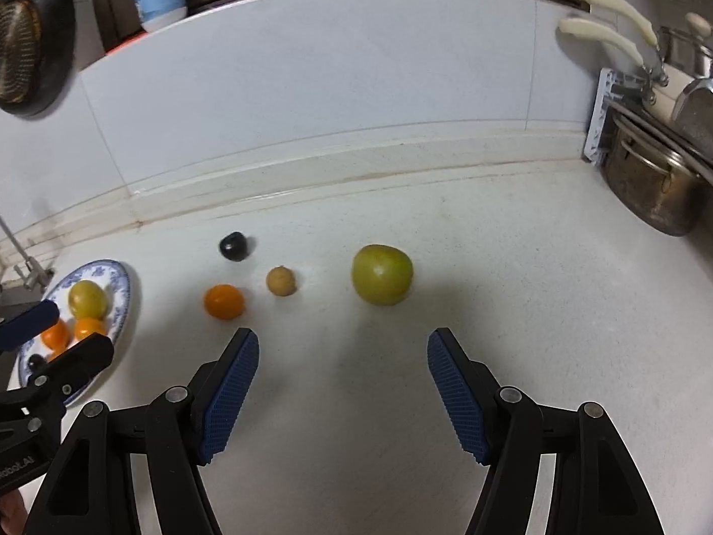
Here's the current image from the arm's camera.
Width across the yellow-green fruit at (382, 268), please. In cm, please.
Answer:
Something like 4.6 cm.
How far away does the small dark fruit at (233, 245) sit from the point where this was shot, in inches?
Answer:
11.8 in.
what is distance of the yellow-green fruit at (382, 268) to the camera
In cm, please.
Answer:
It's about 22.6 cm away.
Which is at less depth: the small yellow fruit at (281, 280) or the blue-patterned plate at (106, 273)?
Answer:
The small yellow fruit is closest.
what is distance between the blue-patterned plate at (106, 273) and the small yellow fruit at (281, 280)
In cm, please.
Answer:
Close to 25.1 cm.
